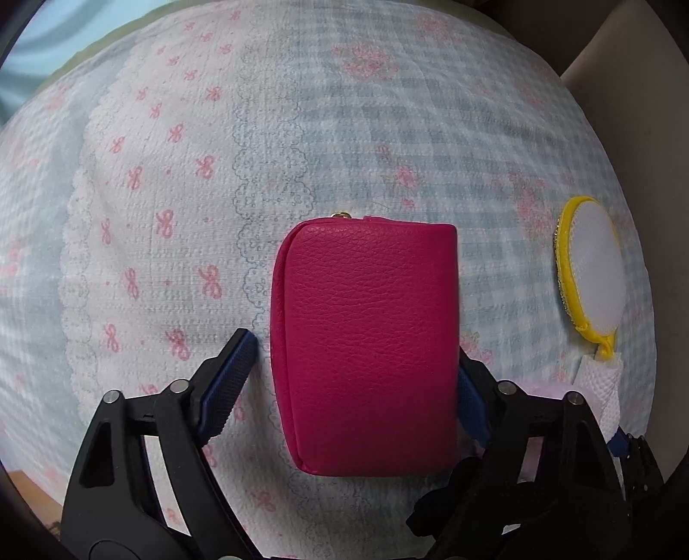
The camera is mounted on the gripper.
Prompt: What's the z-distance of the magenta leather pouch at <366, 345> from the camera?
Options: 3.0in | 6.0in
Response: 3.0in

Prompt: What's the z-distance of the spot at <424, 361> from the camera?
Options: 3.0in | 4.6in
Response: 3.0in

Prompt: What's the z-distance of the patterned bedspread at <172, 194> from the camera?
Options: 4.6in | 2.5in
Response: 4.6in

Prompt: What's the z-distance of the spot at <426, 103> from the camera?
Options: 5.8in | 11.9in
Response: 5.8in

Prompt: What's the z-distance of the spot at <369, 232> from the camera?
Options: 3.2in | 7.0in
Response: 3.2in

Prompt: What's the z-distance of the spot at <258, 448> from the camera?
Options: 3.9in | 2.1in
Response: 3.9in

